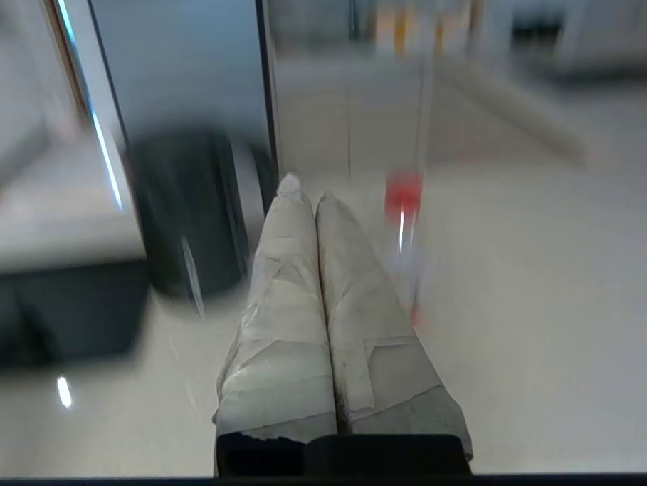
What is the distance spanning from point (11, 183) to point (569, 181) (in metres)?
3.337

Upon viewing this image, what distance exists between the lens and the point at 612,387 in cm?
47.9

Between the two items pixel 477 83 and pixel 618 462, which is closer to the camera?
pixel 618 462

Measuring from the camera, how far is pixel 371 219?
2.543ft

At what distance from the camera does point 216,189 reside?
0.523 meters

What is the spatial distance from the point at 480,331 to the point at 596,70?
111.8 centimetres

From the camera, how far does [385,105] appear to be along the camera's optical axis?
79.86 inches

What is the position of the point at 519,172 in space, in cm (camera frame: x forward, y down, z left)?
(85.5, -12.5, -34.6)

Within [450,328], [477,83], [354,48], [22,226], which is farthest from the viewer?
[354,48]

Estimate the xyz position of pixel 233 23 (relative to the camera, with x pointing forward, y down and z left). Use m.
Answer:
(1.671, -0.817, 0.335)

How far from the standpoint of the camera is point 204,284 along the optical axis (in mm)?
569

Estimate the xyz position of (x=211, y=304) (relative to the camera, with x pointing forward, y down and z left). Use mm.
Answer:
(584, 80, 147)

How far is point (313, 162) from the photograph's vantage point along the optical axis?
2123 mm

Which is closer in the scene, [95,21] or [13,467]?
[13,467]

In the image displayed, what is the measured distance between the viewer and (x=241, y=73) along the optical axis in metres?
1.773

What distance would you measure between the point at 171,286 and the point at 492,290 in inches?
16.10

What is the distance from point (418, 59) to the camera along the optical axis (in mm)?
1942

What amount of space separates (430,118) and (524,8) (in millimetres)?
527

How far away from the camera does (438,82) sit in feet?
6.334

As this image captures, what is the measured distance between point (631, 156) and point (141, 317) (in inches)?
35.21

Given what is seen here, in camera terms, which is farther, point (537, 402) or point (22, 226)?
point (22, 226)

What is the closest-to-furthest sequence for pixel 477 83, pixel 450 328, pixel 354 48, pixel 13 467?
pixel 13 467 → pixel 450 328 → pixel 477 83 → pixel 354 48

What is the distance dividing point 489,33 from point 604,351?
1.710m
